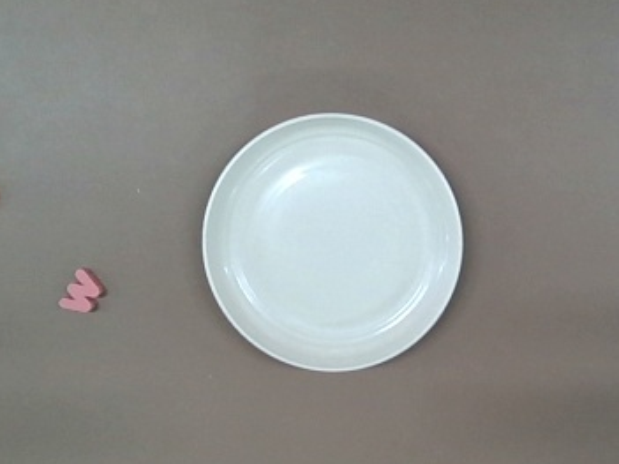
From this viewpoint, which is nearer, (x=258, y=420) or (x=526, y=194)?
(x=526, y=194)

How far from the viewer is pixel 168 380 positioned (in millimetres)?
571

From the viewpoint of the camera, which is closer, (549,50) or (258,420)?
(549,50)

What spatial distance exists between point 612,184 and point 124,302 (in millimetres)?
402

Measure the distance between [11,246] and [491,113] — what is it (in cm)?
39.5

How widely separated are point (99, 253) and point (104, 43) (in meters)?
0.162

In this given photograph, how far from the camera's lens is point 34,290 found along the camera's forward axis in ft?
1.883

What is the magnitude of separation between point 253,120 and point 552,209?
0.245 metres

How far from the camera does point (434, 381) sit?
0.548 m

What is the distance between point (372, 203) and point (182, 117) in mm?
162

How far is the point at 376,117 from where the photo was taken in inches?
21.04

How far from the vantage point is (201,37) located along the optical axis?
21.35 inches

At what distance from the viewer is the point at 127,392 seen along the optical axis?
0.575 meters

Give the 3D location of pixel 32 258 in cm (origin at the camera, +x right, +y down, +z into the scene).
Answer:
(-22.0, 2.2, 57.2)

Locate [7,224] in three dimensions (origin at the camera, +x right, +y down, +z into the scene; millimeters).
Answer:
(-238, -5, 571)

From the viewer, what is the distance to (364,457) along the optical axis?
0.560 metres

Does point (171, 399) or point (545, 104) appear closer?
point (545, 104)

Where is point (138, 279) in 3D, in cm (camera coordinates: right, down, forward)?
(-13.6, 3.9, 56.5)

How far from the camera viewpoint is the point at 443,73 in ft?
1.726

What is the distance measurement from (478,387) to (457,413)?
0.093 ft

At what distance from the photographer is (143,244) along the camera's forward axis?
56.2 cm
